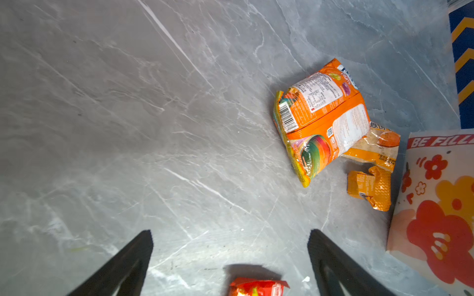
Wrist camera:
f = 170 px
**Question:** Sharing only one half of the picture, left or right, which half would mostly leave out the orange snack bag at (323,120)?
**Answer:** Left

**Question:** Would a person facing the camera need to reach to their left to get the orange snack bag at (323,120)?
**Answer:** Yes

